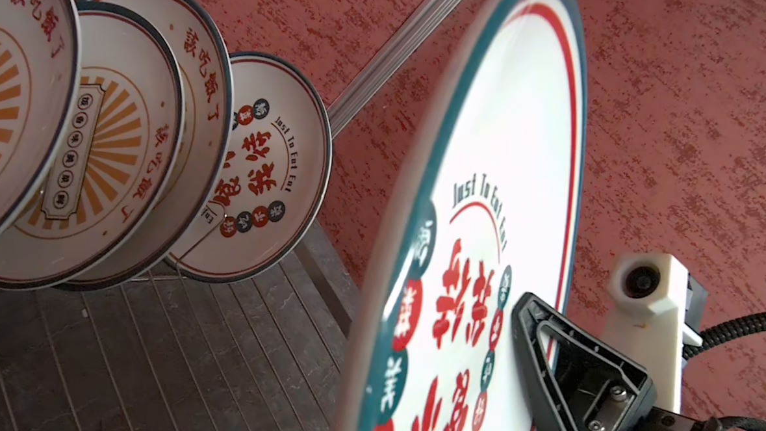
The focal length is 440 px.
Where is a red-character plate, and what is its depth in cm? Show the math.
Position in the image: (262, 207)
Opposite edges: (228, 281), (296, 68)
Apparent size = sqrt((296 - 228)^2 + (281 - 68)^2) = 224 px
Real size ≈ 17.9 cm
Depth = focal length * real size / apparent size = 440 * 17.9 / 224 = 35.2 cm
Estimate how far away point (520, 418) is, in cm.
20.3
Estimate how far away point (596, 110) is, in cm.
63.7
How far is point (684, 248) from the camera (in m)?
0.580
